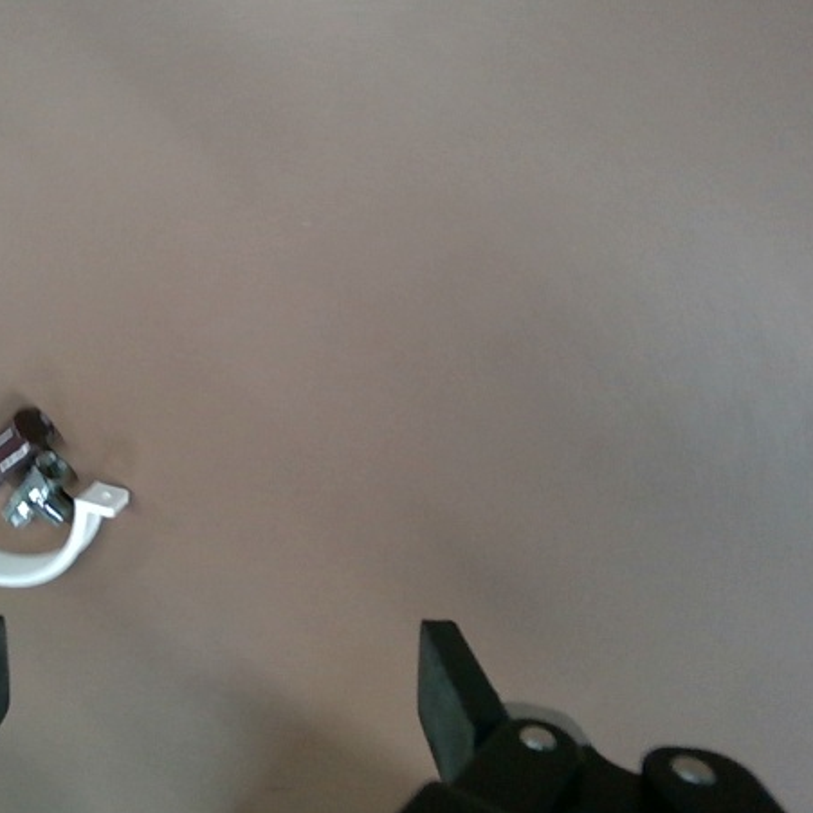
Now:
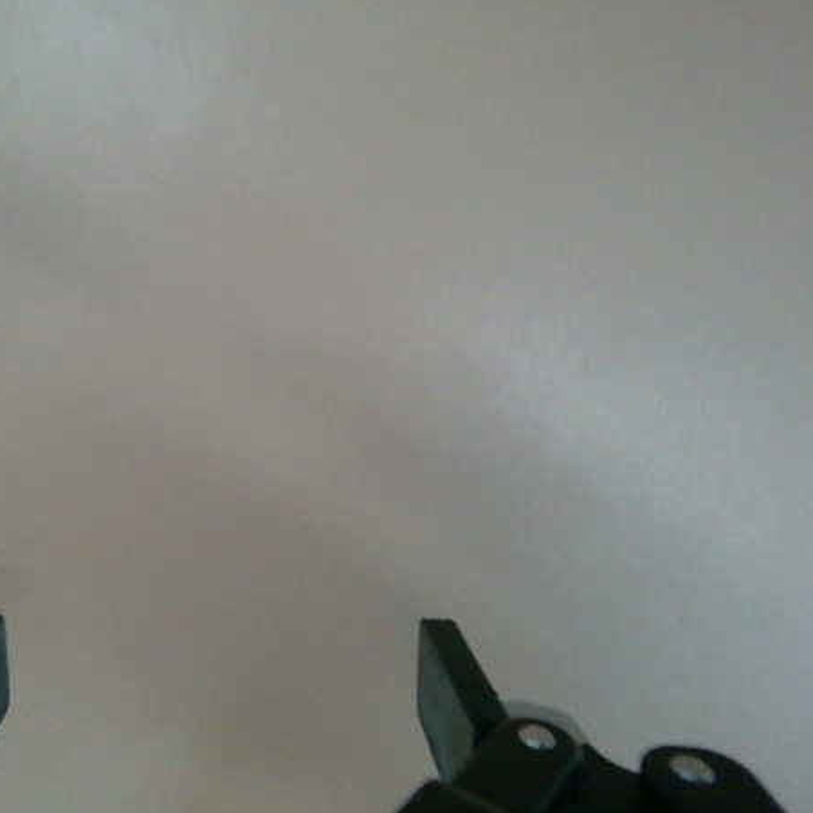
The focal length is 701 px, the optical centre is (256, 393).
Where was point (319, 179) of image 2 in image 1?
[552, 202]
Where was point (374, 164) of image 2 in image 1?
[620, 195]
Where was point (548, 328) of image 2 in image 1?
[782, 407]
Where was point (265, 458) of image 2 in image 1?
[426, 473]
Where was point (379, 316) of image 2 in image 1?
[583, 358]
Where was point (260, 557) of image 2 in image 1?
[399, 561]
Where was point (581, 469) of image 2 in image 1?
[774, 558]
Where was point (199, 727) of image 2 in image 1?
[309, 688]
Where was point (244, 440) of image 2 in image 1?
[407, 452]
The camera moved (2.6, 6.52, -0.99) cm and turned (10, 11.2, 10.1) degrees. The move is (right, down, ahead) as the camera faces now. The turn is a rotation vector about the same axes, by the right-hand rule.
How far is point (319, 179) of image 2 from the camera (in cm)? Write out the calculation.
Same point in image 1: (552, 202)
Lens distortion: small
With the camera's turn undone = (552, 202) rotated by (-10, -11.2, -10.1) degrees = (370, 302)
Shift in y = 302 - 179 = 123 px
Pixels from centre = 302 - 393 = -91 px
Depth = (focal length * move down - pixels from centre * move ahead) / shift = (701 * 6.52 - (-91) * (-0.99)) / 123 = (4570.52 - 90.09) / 123 = 4480.43 / 123 = 36.4 cm
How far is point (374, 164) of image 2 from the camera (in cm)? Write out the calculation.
Same point in image 1: (620, 195)
Lens distortion: small
With the camera's turn undone = (620, 195) rotated by (-10, -11.2, -10.1) degrees = (426, 289)
Shift in y = 289 - 164 = 125 px
Pixels from centre = 289 - 393 = -104 px
Depth = (focal length * move down - pixels from centre * move ahead) / shift = (701 * 6.52 - (-104) * (-0.99)) / 125 = (4570.52 - 102.96) / 125 = 4467.56 / 125 = 35.7 cm
